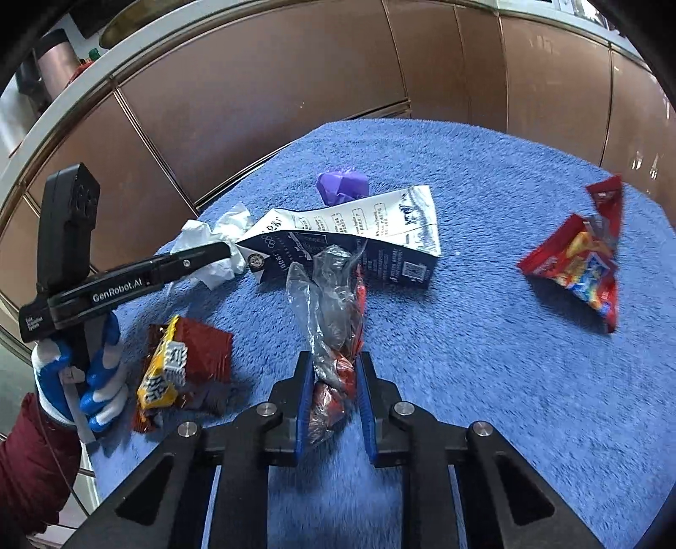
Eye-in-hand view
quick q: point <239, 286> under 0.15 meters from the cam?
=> No.
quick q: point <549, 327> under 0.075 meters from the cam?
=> No.
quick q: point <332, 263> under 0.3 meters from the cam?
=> Yes.
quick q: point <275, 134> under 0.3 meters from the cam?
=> No.
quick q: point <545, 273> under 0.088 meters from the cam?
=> No.
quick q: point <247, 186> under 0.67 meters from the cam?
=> Yes.
